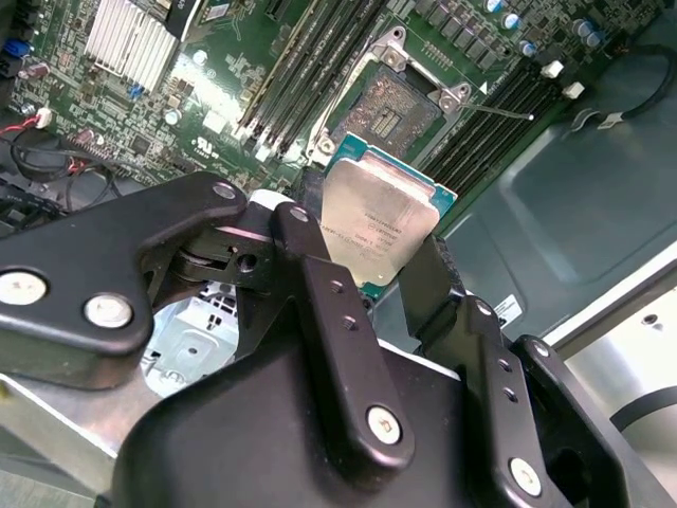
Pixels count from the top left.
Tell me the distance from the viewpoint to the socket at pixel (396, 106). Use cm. 27.6 cm
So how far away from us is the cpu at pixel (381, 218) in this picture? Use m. 0.146 m
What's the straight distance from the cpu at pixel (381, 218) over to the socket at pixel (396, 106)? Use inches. 6.2 in
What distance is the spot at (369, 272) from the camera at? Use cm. 15.9 cm
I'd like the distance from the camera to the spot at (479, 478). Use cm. 6.7 cm
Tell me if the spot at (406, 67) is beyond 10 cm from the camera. yes
